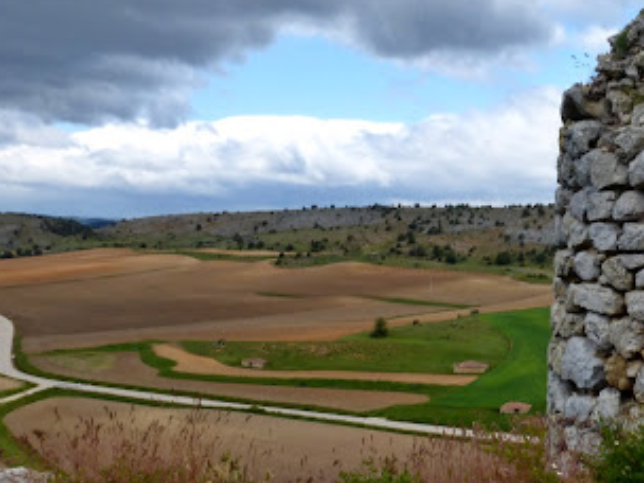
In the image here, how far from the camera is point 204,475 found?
19.1 ft

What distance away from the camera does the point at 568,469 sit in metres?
7.15

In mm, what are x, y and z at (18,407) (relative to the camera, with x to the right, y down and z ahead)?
(-11492, 6472, 32098)

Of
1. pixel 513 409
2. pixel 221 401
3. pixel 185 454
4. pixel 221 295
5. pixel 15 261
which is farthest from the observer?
pixel 15 261

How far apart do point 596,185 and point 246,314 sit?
144 ft

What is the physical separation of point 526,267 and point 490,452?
65309mm

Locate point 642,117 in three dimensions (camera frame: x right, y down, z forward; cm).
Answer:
(383, -150, 864)

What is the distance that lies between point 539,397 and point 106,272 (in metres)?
43.2

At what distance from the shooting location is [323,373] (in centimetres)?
3808

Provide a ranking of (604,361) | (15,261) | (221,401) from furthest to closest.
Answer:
(15,261)
(221,401)
(604,361)

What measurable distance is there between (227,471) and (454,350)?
117 feet

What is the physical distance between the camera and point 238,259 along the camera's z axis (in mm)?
73920

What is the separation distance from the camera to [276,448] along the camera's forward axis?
2101cm

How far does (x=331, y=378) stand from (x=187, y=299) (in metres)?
20.8

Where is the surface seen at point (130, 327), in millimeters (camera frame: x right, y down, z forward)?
(-11461, 5318, 49779)

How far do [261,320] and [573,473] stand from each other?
4438cm

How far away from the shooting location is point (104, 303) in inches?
2133

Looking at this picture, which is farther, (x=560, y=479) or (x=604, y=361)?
(x=604, y=361)

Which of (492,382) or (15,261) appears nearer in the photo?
(492,382)

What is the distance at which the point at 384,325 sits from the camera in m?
46.3

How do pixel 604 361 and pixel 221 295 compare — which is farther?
pixel 221 295

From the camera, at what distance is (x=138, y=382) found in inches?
1464

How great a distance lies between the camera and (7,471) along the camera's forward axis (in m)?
6.20
